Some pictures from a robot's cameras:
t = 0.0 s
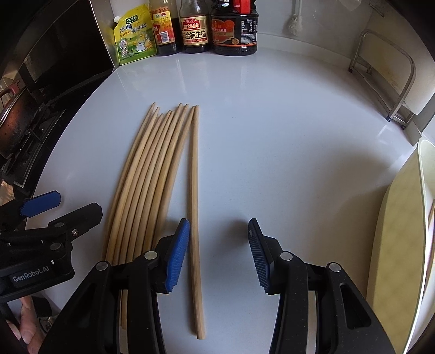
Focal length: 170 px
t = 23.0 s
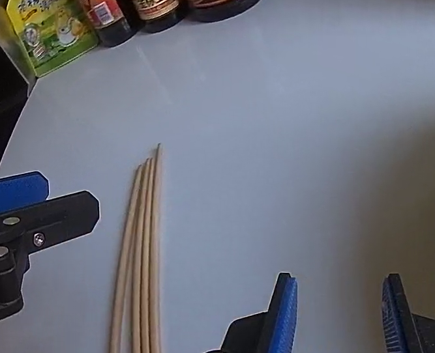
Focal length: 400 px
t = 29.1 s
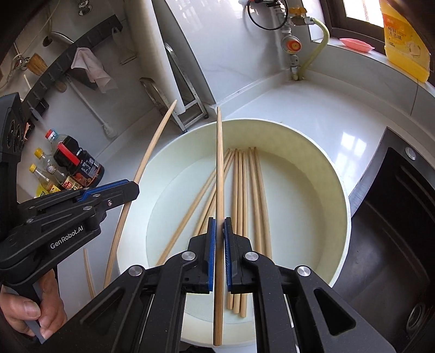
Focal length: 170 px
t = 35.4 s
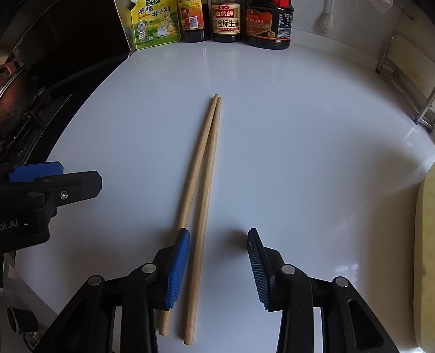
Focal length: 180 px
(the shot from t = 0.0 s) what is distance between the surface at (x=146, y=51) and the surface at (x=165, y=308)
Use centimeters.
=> About 52.3 centimeters apart.
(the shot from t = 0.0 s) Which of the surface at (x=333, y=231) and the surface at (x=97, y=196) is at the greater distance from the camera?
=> The surface at (x=97, y=196) sits farther back.
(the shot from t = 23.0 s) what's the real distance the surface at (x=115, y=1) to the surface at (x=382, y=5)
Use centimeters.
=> About 33.6 centimeters.
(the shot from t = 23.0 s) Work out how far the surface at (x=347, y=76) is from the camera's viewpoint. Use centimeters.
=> 32.9 centimeters.
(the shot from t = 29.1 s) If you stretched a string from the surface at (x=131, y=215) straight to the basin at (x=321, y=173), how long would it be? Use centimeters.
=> That's roughly 27.3 centimeters.
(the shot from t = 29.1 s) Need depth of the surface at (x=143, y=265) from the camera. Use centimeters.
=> It's about 20.9 centimeters away.
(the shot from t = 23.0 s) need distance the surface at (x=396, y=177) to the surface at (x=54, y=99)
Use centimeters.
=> Somewhere around 46.0 centimeters.
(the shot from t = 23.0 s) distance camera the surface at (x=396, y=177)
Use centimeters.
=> Depth: 25.2 centimeters.
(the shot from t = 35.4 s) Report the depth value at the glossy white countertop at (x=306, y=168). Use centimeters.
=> Looks like 15.2 centimeters.
